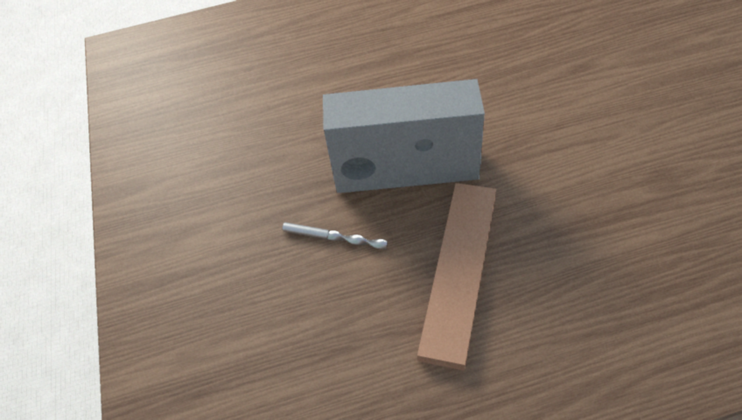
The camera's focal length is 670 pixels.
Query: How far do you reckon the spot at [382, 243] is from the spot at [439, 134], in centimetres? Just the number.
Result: 9
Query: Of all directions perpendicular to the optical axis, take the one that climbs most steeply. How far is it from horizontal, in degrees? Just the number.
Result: 36
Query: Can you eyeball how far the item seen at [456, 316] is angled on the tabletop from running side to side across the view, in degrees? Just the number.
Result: 76
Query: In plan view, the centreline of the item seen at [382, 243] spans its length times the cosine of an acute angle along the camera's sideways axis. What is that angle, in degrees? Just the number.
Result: 15
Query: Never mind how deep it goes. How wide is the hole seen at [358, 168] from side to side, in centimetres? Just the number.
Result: 3
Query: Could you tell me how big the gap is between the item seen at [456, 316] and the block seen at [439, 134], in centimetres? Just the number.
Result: 1
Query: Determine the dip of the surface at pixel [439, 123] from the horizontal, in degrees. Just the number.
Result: 90
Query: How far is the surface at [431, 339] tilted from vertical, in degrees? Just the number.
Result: 90
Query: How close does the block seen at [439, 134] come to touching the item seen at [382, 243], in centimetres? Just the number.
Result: 4
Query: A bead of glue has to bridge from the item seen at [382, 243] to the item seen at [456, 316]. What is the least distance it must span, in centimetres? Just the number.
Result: 4
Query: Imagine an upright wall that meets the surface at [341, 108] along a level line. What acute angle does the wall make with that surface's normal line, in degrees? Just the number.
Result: 0
